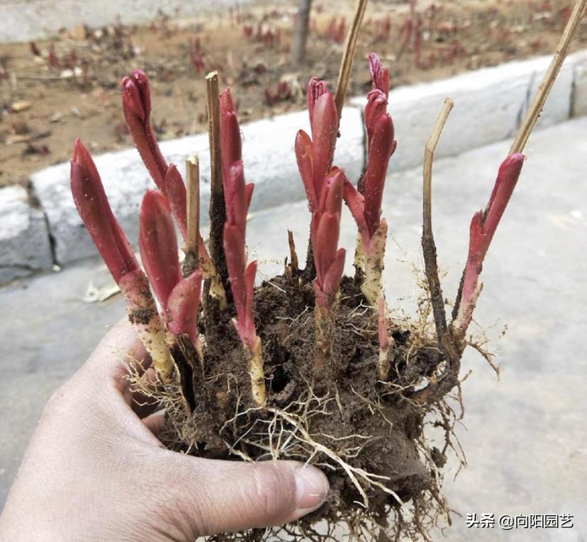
Euclidean the fine white root near 327,452–the dried brown stem near 428,225: 0.101 m
the fine white root near 327,452 depth: 0.386 m
the spot at 327,134 range from camera: 0.356 m
deeper of the spot at 132,104 and the spot at 128,339: The spot at 128,339
